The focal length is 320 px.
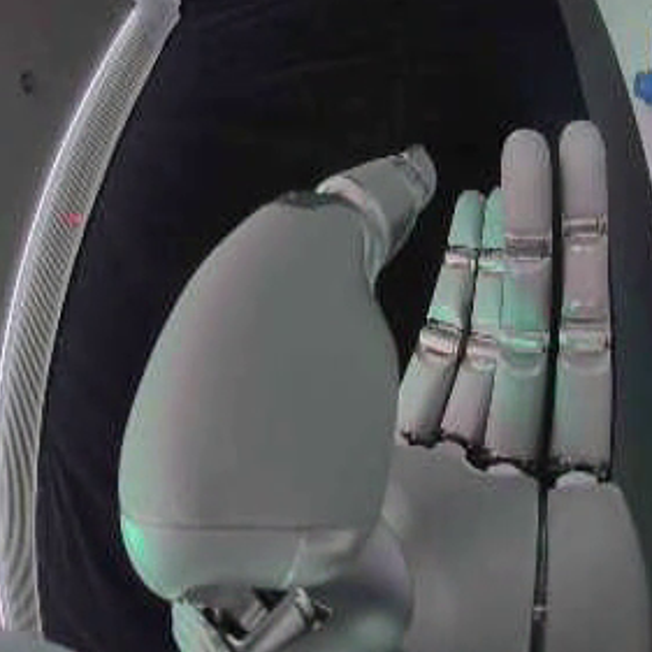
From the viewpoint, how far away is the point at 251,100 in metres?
0.809

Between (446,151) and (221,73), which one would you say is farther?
(221,73)

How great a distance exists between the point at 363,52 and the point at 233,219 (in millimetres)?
486

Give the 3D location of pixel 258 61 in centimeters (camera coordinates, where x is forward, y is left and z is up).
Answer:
(83.8, 23.5, 65.4)

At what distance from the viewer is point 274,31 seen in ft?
2.756

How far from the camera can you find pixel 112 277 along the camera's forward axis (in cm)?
94.1

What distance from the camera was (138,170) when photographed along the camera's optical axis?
3.256ft

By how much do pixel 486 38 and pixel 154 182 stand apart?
1048 millimetres

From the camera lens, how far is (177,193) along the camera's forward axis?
0.863m

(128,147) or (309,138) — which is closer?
(309,138)

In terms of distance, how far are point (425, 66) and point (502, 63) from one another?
182 mm

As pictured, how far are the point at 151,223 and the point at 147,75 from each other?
77.2 centimetres

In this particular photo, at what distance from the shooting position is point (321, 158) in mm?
675

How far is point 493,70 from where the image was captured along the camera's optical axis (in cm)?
52.7

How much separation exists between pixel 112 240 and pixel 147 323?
381 millimetres

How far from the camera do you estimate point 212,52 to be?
3.163ft

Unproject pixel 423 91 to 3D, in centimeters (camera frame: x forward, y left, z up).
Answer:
(59.5, -21.2, 41.8)

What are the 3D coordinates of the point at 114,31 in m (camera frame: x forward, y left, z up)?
(1.054, 1.074, 1.054)

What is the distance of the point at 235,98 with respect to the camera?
84.2cm

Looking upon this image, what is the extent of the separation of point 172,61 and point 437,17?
1.108 meters
